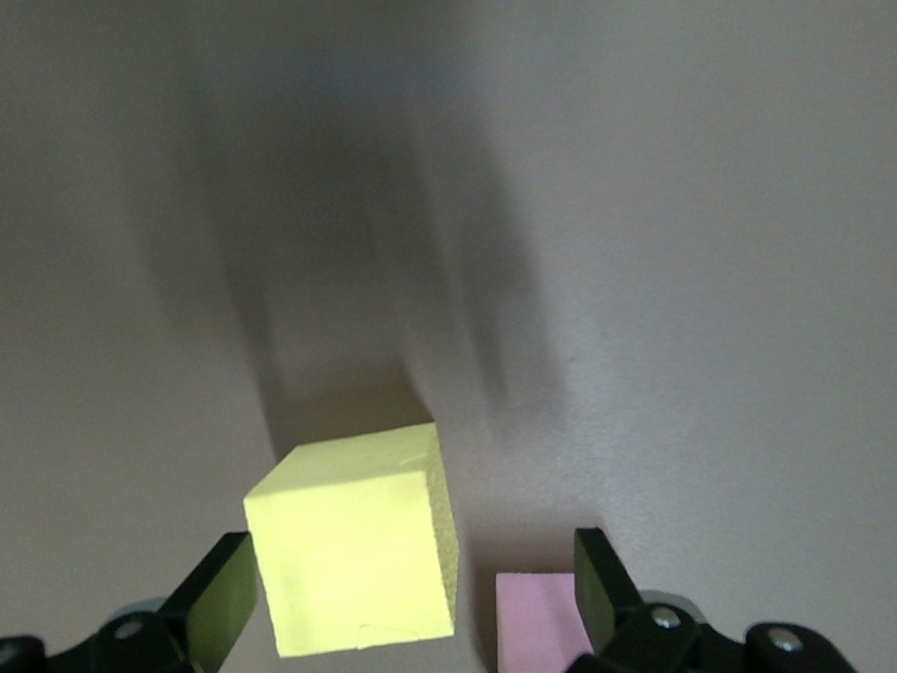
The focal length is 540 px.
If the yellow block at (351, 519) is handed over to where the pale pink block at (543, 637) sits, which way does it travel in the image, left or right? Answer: right
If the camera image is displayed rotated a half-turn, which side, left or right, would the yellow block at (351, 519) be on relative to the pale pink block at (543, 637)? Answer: right
